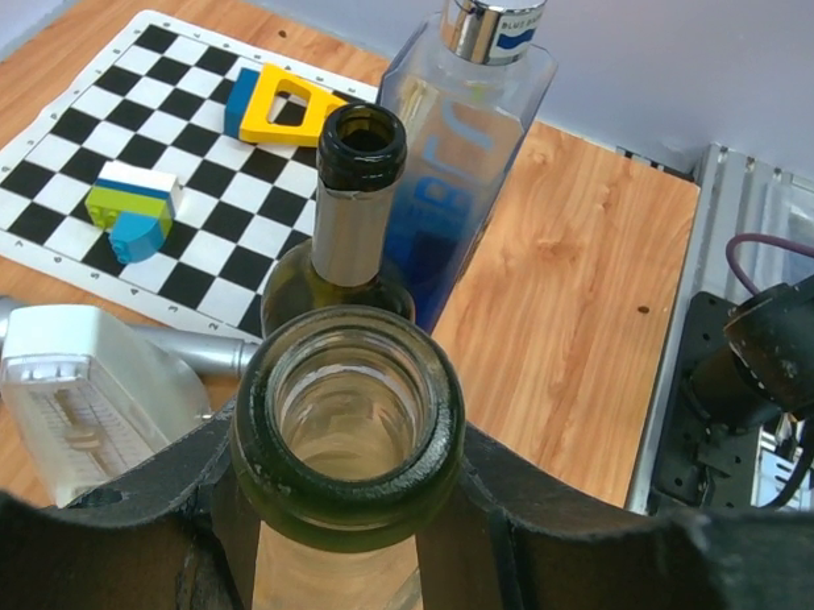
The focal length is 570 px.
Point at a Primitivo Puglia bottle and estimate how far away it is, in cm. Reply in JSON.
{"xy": [351, 356], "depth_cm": 10.2}
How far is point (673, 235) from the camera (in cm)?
55.5
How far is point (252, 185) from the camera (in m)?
0.535
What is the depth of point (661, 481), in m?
0.428
